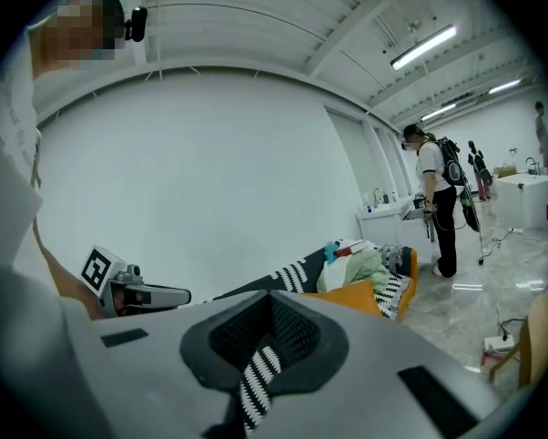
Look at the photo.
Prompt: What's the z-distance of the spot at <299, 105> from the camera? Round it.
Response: Roughly 144 cm from the viewpoint.

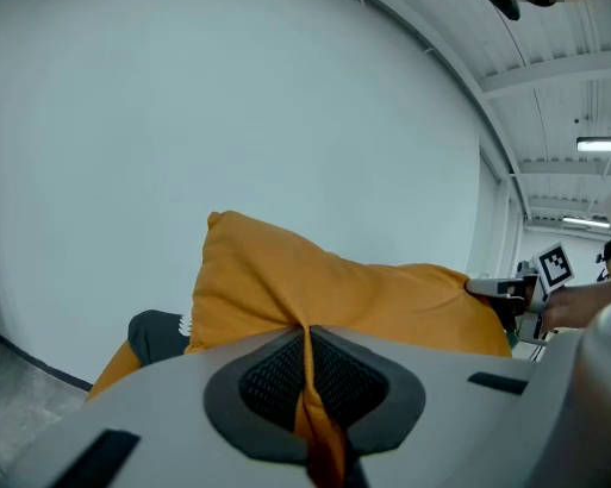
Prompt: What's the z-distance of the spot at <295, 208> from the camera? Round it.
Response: Roughly 67 cm from the viewpoint.

